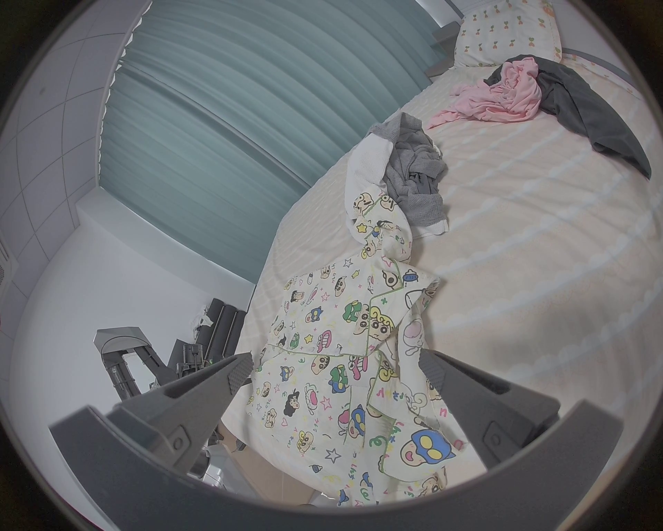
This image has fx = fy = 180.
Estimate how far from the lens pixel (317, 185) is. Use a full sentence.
The scene depth at pixel (317, 185) is 116.0 cm.

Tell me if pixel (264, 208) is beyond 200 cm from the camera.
no

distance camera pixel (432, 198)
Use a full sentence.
The camera is separated from pixel (432, 198) by 25.5 cm.

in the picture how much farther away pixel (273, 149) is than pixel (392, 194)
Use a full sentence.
The additional distance from the camera to pixel (273, 149), beyond pixel (392, 194), is 88.8 cm.

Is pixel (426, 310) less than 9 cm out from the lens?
no

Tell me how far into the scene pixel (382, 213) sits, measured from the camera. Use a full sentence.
The estimated depth of pixel (382, 213) from the camera is 31.8 cm.

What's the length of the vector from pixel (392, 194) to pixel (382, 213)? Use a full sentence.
The straight-line distance between pixel (392, 194) and pixel (382, 213) is 7.1 cm.

